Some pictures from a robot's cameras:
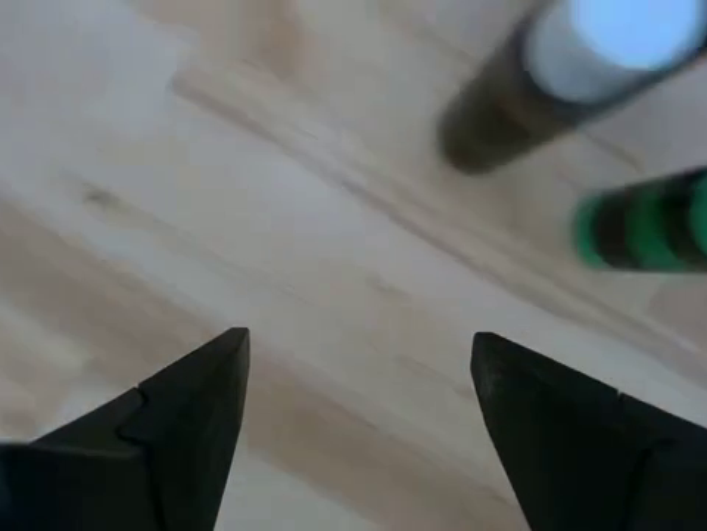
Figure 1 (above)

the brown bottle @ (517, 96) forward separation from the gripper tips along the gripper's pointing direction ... 0.039 m.
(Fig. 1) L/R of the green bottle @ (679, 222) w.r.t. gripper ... Right.
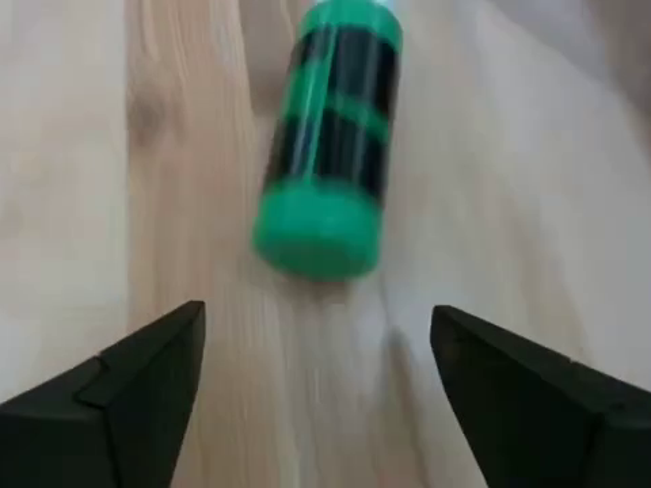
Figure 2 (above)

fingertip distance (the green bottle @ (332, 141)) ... 0.046 m.
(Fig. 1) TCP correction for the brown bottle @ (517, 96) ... Right by 0.042 m and up by 0.054 m.
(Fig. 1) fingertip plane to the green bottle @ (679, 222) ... 0.039 m.
